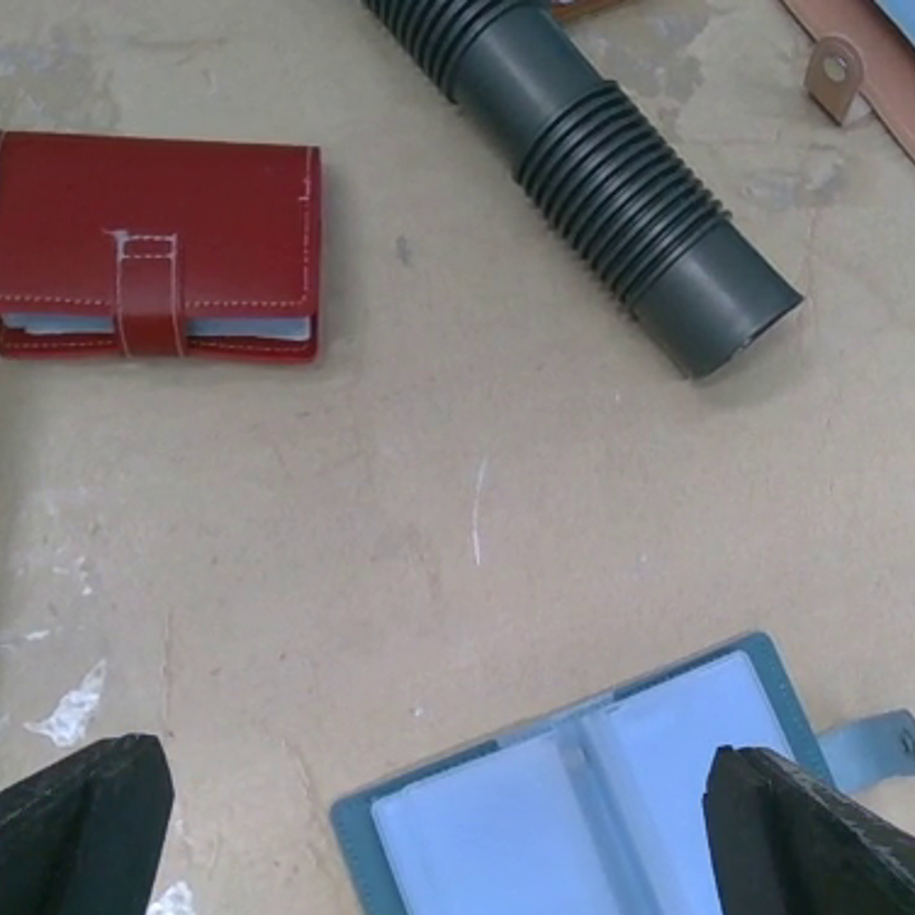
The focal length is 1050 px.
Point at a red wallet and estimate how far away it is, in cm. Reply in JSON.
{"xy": [154, 237], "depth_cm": 32.6}
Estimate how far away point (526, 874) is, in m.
0.328
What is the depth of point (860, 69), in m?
0.363
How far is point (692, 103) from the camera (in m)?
0.396
